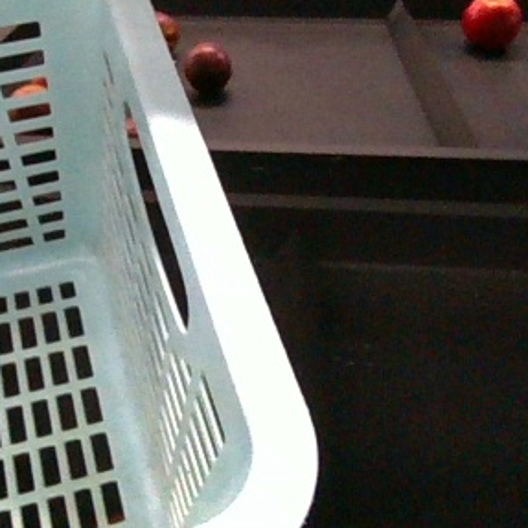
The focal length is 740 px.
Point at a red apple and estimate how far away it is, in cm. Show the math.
Location: (490, 19)
Edges: (469, 45), (514, 0)
Span in the image = √((514 − 469)² + (45 − 0)²) = 64 px
True span ≈ 9.7 cm
Depth = focal length × true span ÷ span in the image = 740 × 9.7 ÷ 64 = 112.2 cm
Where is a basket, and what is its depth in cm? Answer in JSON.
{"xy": [210, 286], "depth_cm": 23.1}
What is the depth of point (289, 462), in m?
0.194
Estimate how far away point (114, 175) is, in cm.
36.7
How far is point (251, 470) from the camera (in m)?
0.192
